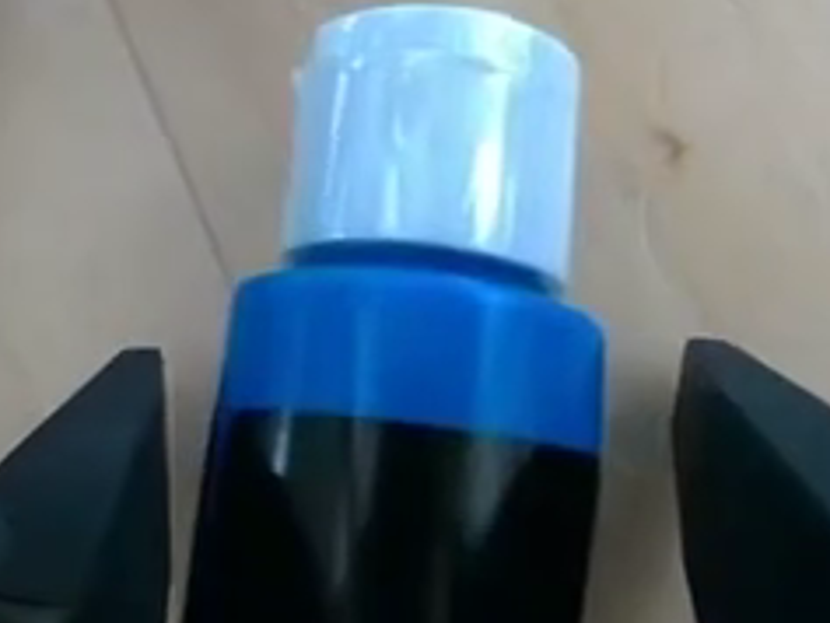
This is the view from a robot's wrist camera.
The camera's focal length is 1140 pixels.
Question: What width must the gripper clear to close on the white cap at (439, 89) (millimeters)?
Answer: To grasp the white cap at (439, 89), the gripper must open about 25 millimeters.

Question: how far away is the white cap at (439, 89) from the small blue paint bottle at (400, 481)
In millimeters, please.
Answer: In the real scene, the small blue paint bottle at (400, 481) and the white cap at (439, 89) are separated by 33 millimeters, point to point.

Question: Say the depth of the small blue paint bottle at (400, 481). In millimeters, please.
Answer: The range from the camera to the small blue paint bottle at (400, 481) is 87 millimeters.

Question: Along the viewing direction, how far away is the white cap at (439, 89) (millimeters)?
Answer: From the lens, the white cap at (439, 89) is about 97 millimeters away.

